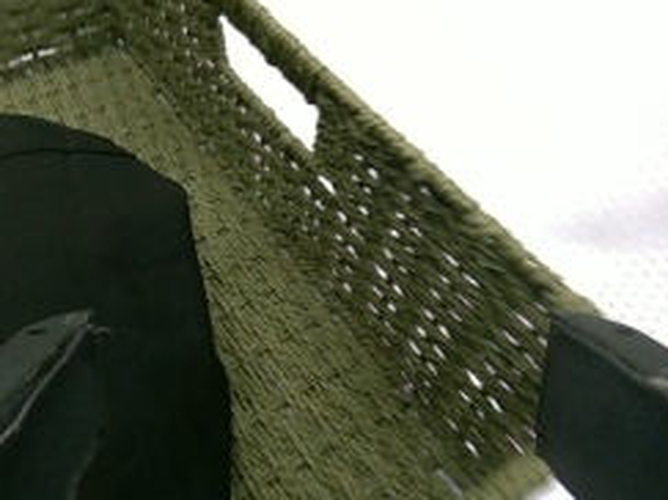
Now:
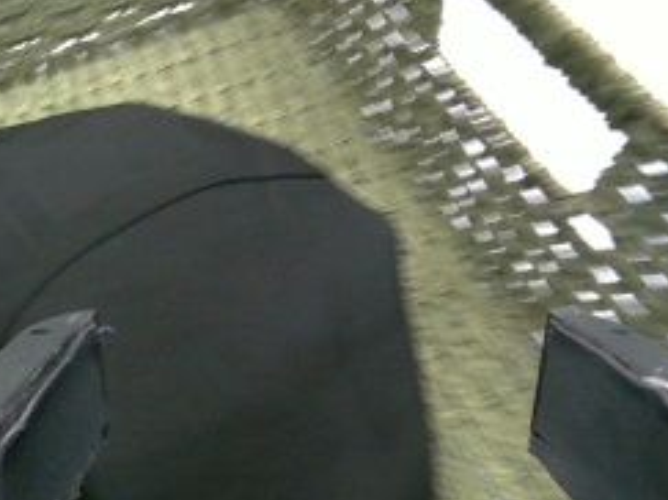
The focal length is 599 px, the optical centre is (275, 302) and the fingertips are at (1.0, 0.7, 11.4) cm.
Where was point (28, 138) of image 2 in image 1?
out of view
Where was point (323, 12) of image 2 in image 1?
[155, 51]
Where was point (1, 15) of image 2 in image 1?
out of view
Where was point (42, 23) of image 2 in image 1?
out of view
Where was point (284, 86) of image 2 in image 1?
[130, 109]
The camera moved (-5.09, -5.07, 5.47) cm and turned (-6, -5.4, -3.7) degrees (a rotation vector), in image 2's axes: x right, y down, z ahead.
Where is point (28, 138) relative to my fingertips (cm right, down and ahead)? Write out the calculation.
In image 1: out of view, so can't triangulate
Depth by eye ≈ 22.2 cm
Right of the camera = (x - centre x) × depth / focal length = (28 - 275) × 22.2 / 599 = -9.2 cm
Down from the camera = (y - centre y) × depth / focal length = (138 - 302) × 22.2 / 599 = -6.1 cm
From the fingertips = (right, down, depth) - fingertips = (-9.2, -6.1, 22.2) - (1.0, 0.7, 11.4) = (-10.2, -6.8, 10.8) cm
Between the fingers? no
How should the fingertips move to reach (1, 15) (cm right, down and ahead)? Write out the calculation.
In image 1: out of view, so can't triangulate
Depth by eye ≈ 28.7 cm
Right of the camera ≈ -13.3 cm
Down from the camera ≈ -13.9 cm
From the fingertips = (right, down, depth) - fingertips = (-13.3, -13.9, 28.7) - (1.0, 0.7, 11.4) = (-14.3, -14.6, 17.3) cm
Between the fingers? no
